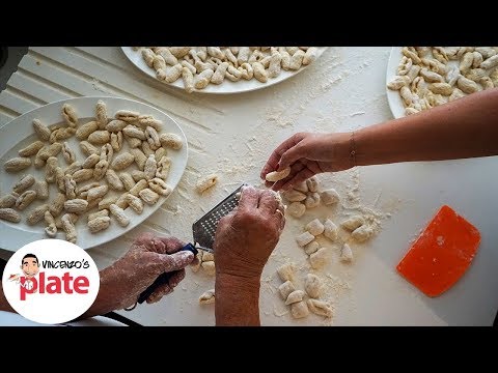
Would a 160 millimetres slot accommodate the orange plastic dough scraper widthwise?
yep
What's the span of the metal cheese grater at (199, 236) along its longest direction?
245 millimetres
Need the orange plastic dough scraper's length.
121 millimetres
